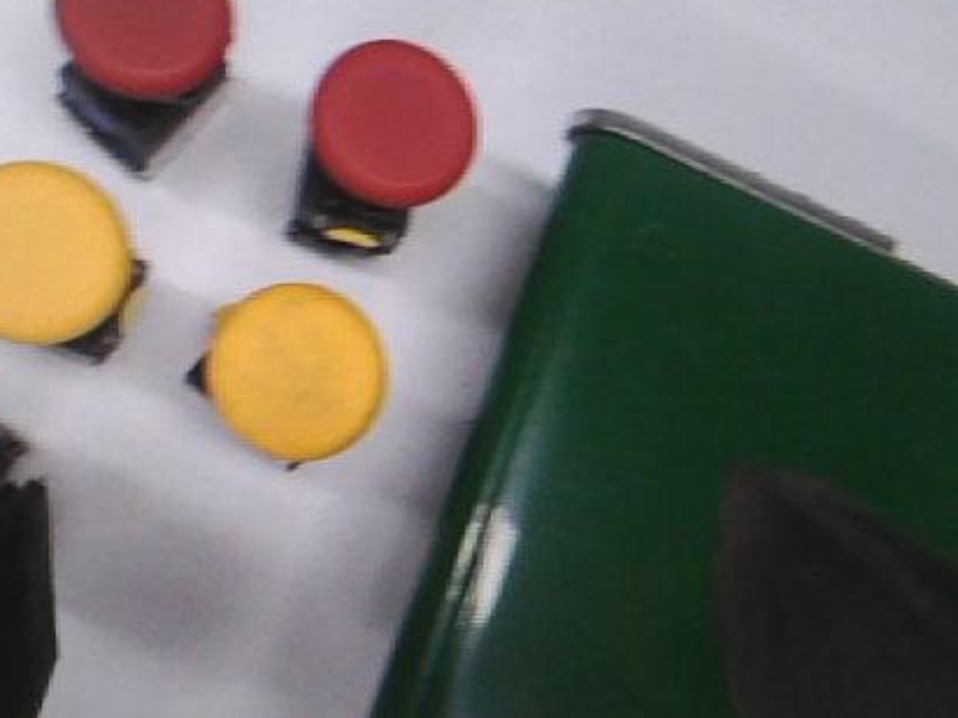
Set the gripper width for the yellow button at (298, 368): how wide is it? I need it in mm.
37 mm
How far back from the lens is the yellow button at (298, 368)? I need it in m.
0.238 m
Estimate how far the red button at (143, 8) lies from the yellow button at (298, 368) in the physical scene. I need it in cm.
8.3 cm
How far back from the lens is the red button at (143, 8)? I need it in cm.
24.3 cm
